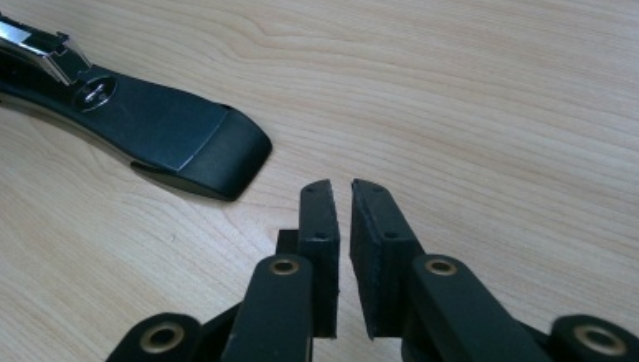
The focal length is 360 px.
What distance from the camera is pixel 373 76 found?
0.205m

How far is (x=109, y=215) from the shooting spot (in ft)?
0.570

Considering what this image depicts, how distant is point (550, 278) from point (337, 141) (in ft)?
0.353

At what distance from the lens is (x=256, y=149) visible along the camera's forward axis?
0.177m

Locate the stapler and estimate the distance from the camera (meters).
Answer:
[177, 128], 0.177 meters

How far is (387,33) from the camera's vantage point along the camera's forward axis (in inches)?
8.82

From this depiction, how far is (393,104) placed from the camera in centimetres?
19.2

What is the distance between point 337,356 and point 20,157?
20.8 centimetres

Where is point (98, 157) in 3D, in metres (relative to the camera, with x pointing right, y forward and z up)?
(-0.122, 0.195, 0.013)

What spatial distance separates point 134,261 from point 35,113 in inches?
5.50

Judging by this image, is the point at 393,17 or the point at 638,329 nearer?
the point at 638,329

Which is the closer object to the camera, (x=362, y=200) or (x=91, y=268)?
(x=362, y=200)

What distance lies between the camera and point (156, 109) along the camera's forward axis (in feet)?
0.611

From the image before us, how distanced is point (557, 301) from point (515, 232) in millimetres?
29

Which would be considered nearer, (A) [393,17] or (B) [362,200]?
(B) [362,200]

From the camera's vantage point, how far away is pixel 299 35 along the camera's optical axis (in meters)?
0.233

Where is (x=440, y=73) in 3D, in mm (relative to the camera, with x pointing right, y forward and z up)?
(67, 201, 60)

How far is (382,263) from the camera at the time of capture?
0.239 ft
